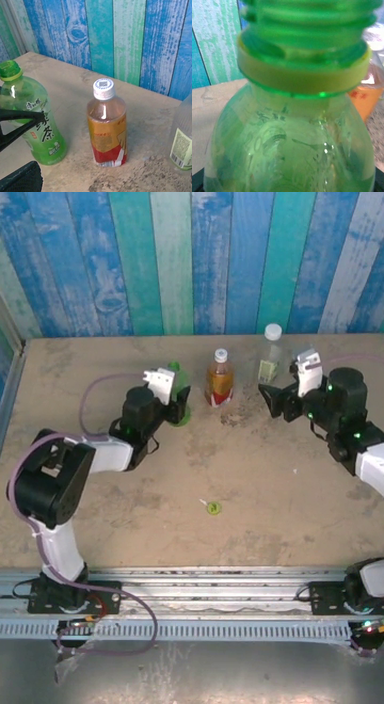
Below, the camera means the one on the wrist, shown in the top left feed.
Query: Looking at the picture, what's the actual width of the amber bottle located at (107, 132)? Use a full sentence.
Result: In reality, the amber bottle located at (107, 132) is 6.0 centimetres wide.
